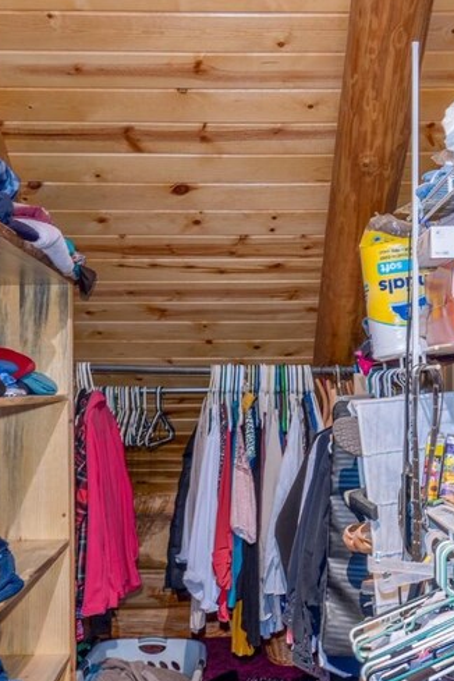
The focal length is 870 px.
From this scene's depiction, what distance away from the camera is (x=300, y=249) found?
3527mm

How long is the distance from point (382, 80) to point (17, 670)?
2.25 m

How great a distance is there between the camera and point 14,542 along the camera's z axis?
9.84ft

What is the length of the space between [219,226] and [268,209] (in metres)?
0.20

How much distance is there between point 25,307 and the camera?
121 inches

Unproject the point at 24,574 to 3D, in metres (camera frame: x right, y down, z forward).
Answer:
(-0.60, 0.69, 2.50)

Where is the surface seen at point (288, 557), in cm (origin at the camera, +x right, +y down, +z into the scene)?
(26, 90, 350)

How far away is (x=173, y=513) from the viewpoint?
4335 millimetres

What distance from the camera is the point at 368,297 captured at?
2.52 meters

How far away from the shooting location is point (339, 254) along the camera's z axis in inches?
132

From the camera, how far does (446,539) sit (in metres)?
1.77

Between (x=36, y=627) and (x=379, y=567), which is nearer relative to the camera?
(x=379, y=567)

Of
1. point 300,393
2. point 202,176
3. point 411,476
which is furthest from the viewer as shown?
point 300,393

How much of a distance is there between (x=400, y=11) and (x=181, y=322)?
67.8 inches

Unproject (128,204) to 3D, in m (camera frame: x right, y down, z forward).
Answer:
(-0.37, -0.50, 3.35)

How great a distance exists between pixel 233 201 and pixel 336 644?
167 centimetres

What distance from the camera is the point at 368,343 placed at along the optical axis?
9.74 feet

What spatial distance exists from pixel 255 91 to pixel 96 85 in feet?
1.72

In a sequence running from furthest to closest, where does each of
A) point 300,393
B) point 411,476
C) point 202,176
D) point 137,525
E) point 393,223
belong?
point 137,525, point 300,393, point 202,176, point 393,223, point 411,476

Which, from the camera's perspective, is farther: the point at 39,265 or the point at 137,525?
the point at 137,525

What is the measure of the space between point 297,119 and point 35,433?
1.42 meters

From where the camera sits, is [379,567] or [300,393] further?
[300,393]

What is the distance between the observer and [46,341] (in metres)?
3.06
